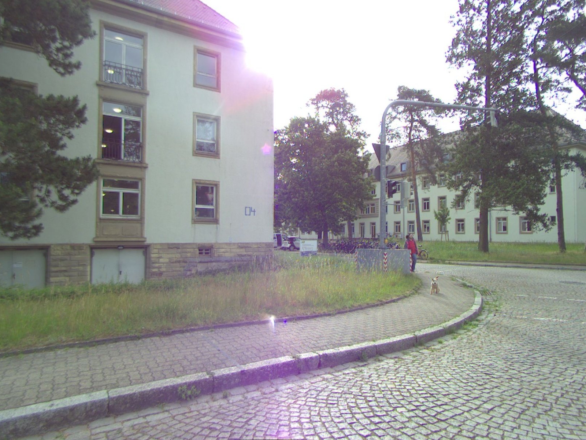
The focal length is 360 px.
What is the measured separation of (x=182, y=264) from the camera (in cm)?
1837

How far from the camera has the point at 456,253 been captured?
24179mm

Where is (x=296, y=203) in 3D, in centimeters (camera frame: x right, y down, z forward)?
(27, -144, 3314)

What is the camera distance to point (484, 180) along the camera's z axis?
75.9 feet

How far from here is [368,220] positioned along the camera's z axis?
70.5 m

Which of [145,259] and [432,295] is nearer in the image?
[432,295]

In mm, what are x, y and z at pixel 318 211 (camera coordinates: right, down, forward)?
(2533, -817, 36792)

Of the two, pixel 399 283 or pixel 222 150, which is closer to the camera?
pixel 399 283

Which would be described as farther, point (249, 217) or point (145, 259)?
point (249, 217)

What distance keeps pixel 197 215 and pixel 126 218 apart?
3584 millimetres

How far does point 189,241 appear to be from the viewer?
61.1ft

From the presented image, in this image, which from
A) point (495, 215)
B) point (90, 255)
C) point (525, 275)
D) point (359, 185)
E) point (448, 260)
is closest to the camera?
point (525, 275)

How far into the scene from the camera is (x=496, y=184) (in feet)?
74.3

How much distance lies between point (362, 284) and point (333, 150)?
1167 inches

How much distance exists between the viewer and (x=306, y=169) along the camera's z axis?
1425 inches

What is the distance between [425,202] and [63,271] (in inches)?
2238

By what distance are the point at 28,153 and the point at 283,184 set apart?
2415cm

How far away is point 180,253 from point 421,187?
5049 centimetres

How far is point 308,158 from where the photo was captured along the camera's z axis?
36.6 metres

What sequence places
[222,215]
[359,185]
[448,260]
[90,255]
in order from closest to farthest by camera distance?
[90,255]
[222,215]
[448,260]
[359,185]

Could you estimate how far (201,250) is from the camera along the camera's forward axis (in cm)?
1919

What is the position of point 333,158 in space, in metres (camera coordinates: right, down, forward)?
(3.68, -5.42, 33.42)

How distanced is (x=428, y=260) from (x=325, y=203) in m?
16.8
